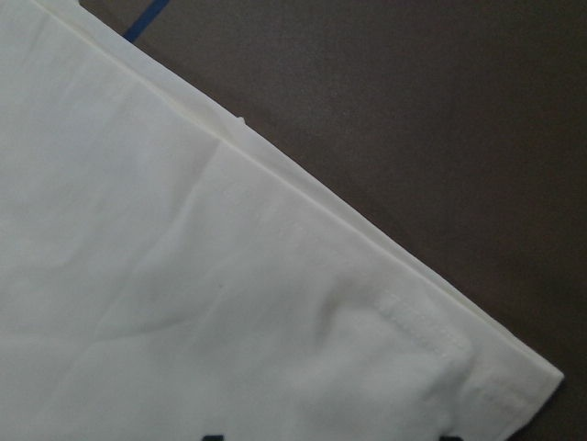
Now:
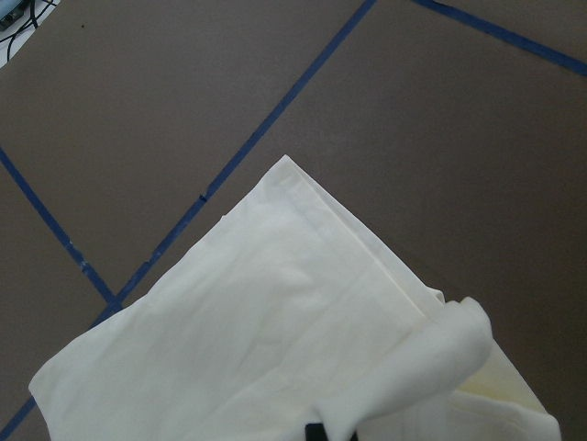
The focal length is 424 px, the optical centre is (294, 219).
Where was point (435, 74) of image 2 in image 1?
out of view
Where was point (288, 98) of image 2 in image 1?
out of view
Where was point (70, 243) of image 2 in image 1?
out of view
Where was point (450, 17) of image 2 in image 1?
out of view
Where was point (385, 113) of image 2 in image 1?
out of view
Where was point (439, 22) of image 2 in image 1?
out of view
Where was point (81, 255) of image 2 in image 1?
out of view
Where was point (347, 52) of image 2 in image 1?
out of view
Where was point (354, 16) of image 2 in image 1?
out of view
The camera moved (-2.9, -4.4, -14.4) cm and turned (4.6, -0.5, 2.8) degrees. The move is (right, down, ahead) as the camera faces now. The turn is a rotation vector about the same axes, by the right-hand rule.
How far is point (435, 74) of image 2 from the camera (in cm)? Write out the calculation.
In image 1: out of view, so can't triangulate
Depth by eye ≈ 35.4 cm
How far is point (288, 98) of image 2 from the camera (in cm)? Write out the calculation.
In image 1: out of view, so can't triangulate
Depth by eye ≈ 39.8 cm
